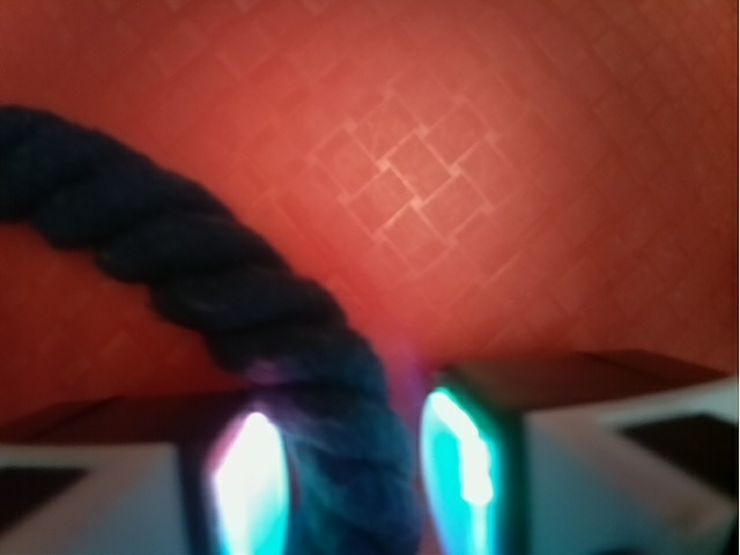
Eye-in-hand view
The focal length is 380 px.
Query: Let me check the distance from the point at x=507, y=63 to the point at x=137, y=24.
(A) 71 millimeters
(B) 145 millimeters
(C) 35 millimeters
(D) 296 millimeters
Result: A
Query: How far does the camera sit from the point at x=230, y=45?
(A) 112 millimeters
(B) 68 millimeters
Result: B
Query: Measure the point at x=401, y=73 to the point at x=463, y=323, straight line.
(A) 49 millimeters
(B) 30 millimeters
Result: A
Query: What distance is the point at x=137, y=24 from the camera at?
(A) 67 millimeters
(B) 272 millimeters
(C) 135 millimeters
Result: A
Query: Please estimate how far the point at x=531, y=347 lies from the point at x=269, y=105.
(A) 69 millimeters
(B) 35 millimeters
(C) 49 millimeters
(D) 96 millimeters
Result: A
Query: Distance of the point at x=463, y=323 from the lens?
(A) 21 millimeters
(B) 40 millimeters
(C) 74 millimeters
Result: C
